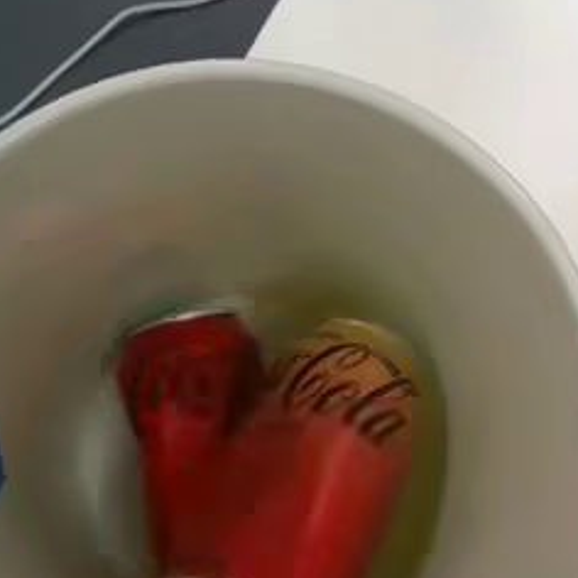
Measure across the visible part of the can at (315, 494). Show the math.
True span ≈ 6.4 cm
Edges: (226, 459), (385, 522)
Span in pixels = √((385 - 226)² + (522 - 459)²) = 171 px
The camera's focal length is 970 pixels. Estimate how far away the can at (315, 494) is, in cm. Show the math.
Depth = focal length × true span / span in pixels = 970 × 6.4 / 171 = 36.3 cm
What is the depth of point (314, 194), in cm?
34.6
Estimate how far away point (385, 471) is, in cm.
35.1
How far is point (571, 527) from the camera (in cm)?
27.3
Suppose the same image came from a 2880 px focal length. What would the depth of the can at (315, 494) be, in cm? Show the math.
Depth = focal length × true span / span in pixels = 2880 × 6.4 / 171 = 107.8 cm
